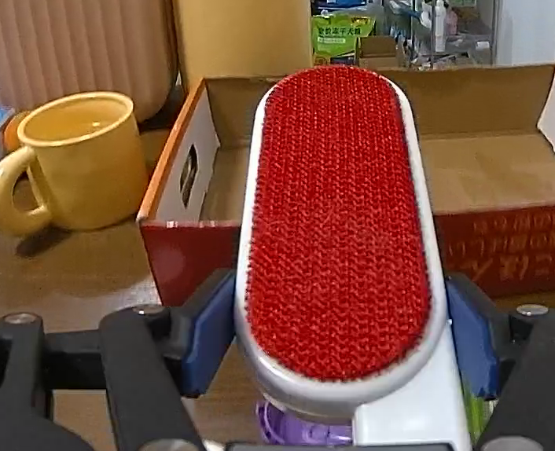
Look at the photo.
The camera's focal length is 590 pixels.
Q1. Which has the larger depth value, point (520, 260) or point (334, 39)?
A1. point (334, 39)

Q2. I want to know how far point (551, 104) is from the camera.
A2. 48.6 centimeters

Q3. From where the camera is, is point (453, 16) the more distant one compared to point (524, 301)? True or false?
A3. true

